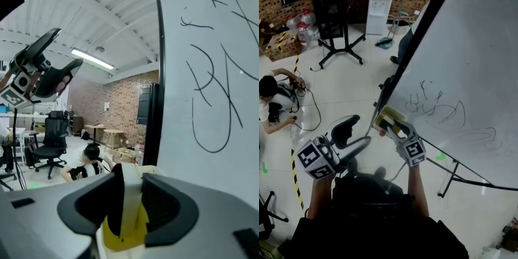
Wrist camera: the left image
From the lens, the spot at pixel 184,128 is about 0.12m away.
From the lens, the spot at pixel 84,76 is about 2.93m away.
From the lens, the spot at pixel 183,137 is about 0.12m away.
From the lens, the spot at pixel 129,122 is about 2.89m away.
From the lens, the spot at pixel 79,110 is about 5.29m away.
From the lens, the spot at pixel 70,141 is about 3.64m away.
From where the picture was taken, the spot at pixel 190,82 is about 0.11m away.
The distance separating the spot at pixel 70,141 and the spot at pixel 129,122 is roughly 2.65m.
